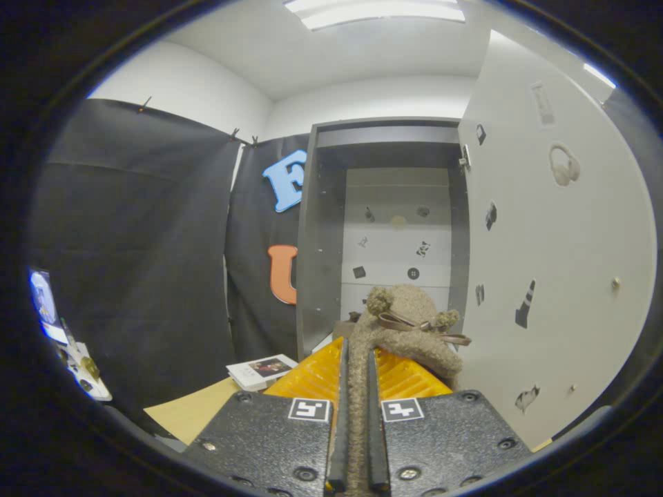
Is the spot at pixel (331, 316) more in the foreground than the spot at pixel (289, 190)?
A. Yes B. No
A

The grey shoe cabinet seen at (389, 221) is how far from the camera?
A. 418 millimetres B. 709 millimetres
B

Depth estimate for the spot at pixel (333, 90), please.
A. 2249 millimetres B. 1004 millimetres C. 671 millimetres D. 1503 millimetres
D

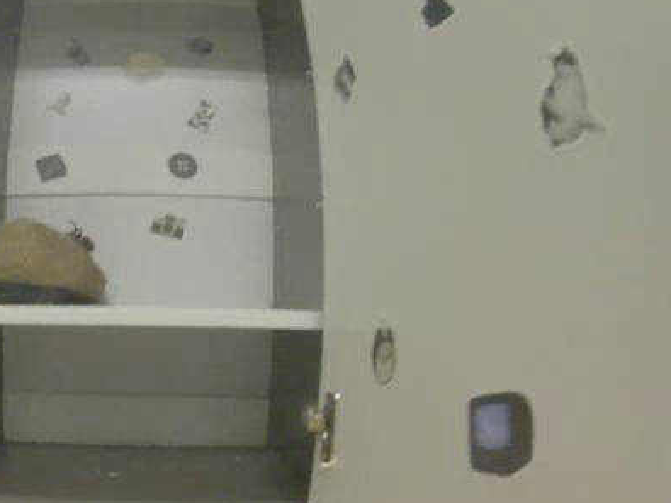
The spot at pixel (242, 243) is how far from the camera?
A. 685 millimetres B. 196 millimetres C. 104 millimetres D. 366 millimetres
A

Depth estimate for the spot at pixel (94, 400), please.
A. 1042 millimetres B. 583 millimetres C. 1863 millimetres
B

